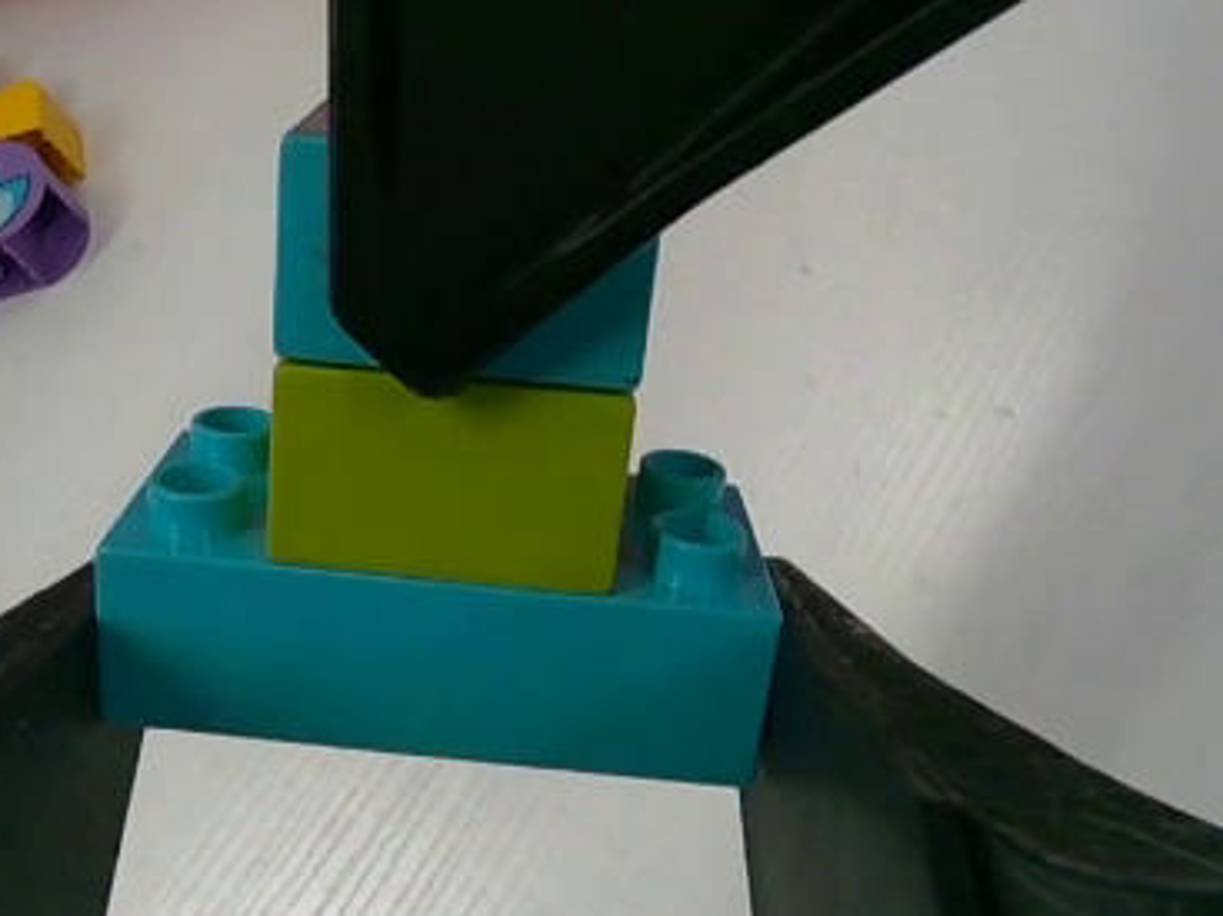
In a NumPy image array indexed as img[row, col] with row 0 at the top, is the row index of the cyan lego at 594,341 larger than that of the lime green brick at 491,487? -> No
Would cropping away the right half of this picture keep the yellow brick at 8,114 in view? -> Yes
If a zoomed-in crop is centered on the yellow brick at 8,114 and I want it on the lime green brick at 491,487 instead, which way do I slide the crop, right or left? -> Right
